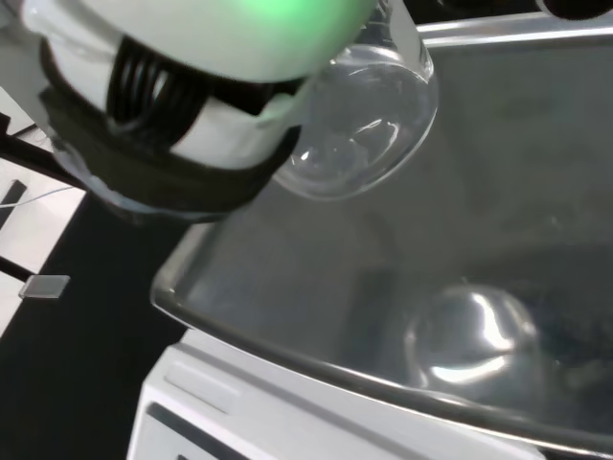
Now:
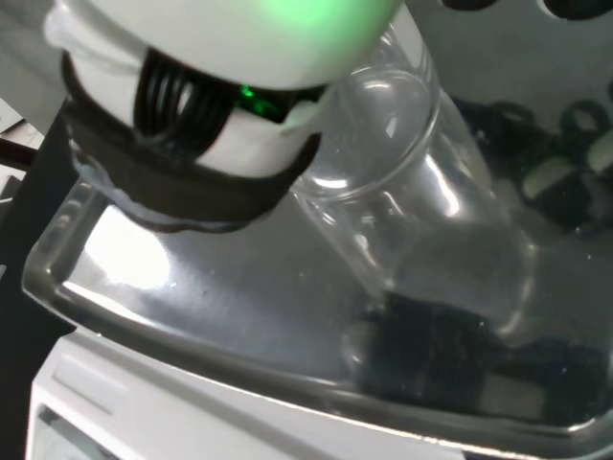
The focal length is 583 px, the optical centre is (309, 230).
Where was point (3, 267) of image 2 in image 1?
[64, 279]
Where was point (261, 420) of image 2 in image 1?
[367, 426]
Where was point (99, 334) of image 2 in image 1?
[234, 347]
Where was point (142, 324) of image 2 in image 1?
[268, 341]
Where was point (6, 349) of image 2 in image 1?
[72, 352]
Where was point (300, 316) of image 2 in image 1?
[411, 346]
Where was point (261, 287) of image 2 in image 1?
[374, 321]
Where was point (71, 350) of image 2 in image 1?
[181, 358]
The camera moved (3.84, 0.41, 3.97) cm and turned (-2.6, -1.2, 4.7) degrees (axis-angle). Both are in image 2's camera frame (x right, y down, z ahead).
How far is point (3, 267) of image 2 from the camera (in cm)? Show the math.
Match in image 1: (64, 279)
Lens distortion: small
With the camera's turn undone = (64, 279) rotated by (2.6, 1.2, -4.7) degrees = (83, 271)
Disparity in x = 83 − 3 = 80 px
Pixels from centre = 83 − 309 = -226 px
Depth = (focal length × move right − pixels from centre × move ahead) ÷ disparity = (583 × 3.84 − (-226) × 3.97) ÷ 80 = (2238.72 − (-897.22)) ÷ 80 = 3135.94 ÷ 80 = 39.2 cm
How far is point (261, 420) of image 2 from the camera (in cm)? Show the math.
Match in image 1: (367, 426)
Lens distortion: small
With the camera's turn undone = (367, 426) rotated by (2.6, 1.2, -4.7) degrees = (393, 392)
Disparity in x = 393 − 261 = 132 px
Pixels from centre = 393 − 309 = 84 px
Depth = (focal length × move right − pixels from centre × move ahead) ÷ disparity = (583 × 3.84 − 84 × 3.97) ÷ 132 = (2238.72 − 333.48) ÷ 132 = 1905.24 ÷ 132 = 14.4 cm
